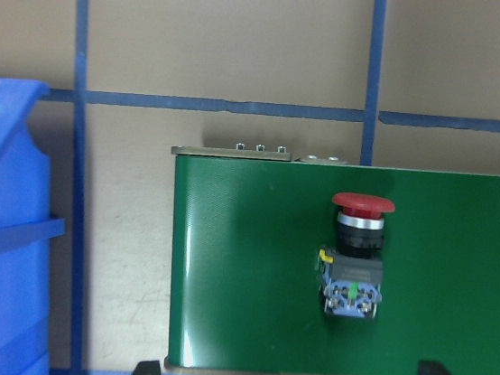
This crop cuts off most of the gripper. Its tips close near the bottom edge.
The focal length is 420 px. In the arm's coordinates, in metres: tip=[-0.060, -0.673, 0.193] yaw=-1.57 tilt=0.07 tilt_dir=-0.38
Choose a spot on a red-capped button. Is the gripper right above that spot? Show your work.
Red-capped button: pixel (357, 205)
Going straight down, the gripper lands at: (274, 291)
Offset right in the picture ≈ 0.055 m
Offset up in the picture ≈ 0.060 m
Picture right, in the arm's axes = (cos(yaw), sin(yaw)) = (cos(-1.57), sin(-1.57)) = (0.001, -1.000)
Picture up, in the arm's axes = (-sin(yaw), cos(yaw)) = (1.000, 0.001)
Move = offset right × picture right + offset up × picture up = 0.055 × (0.001, -1.000) + 0.060 × (1.000, 0.001) = (0.060, -0.055) m
Goal = tip + move = (-0.060, -0.673) + (0.060, -0.055) = (0.000, -0.728) m
Distance to move = √(0.060² + (-0.055)²) = 0.081 m
Lined up (within 0.02 m)? 0.081 ≥ 0.02, so no
